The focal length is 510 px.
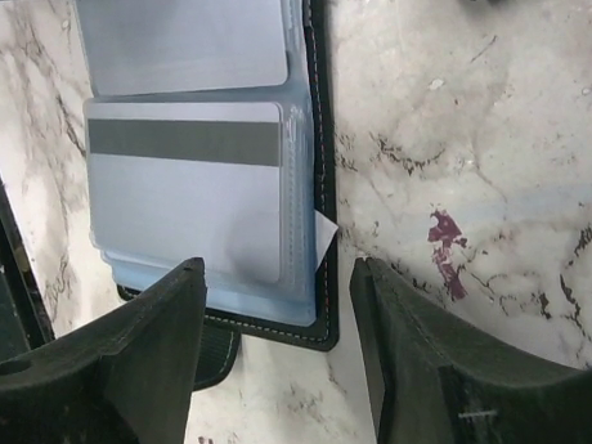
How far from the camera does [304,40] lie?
14.1cm

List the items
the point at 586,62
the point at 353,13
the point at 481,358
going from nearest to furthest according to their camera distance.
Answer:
1. the point at 481,358
2. the point at 586,62
3. the point at 353,13

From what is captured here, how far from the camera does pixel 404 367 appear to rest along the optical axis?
9.0cm

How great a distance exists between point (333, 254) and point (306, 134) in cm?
3.8

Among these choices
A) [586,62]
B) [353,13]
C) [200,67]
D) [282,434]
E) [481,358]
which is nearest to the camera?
[481,358]

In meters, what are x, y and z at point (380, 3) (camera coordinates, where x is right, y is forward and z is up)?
(0.023, 0.134, 0.059)

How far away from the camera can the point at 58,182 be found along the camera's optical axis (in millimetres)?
228

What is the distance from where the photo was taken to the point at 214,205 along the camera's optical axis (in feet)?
0.54

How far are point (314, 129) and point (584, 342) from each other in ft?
0.30

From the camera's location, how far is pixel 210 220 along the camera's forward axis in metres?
0.17

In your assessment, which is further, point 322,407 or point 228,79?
point 322,407

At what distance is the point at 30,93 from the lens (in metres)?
0.23

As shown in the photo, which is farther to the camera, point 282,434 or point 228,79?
point 282,434

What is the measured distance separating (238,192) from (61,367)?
9.0 centimetres

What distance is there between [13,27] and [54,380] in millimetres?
212

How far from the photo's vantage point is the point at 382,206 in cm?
14.6

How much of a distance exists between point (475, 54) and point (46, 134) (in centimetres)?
18.6

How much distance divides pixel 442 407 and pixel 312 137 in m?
0.10

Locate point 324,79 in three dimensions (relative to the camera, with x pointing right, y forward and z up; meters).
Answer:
(0.008, 0.145, 0.042)

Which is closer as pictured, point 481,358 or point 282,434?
point 481,358

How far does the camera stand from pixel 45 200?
0.774ft

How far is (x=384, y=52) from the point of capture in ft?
0.45

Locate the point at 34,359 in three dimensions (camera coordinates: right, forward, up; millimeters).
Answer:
(-41, 79, -21)
